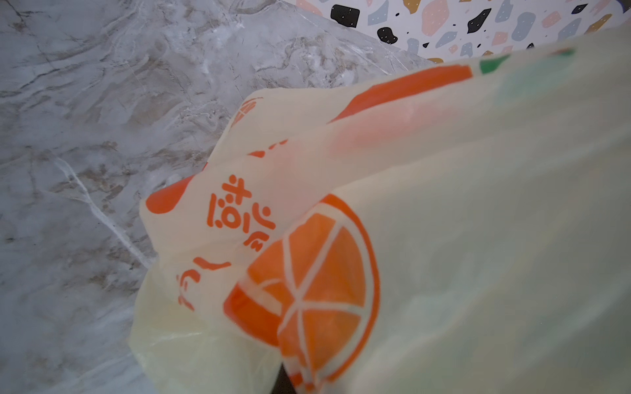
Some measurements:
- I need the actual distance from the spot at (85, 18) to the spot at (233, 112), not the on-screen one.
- 18.9 cm
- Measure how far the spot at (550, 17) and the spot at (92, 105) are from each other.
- 77.0 cm
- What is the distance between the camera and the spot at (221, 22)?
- 32.5 cm
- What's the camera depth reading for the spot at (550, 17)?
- 43.6 cm
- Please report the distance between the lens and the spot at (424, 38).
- 46.9 cm
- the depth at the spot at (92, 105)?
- 23.3 cm
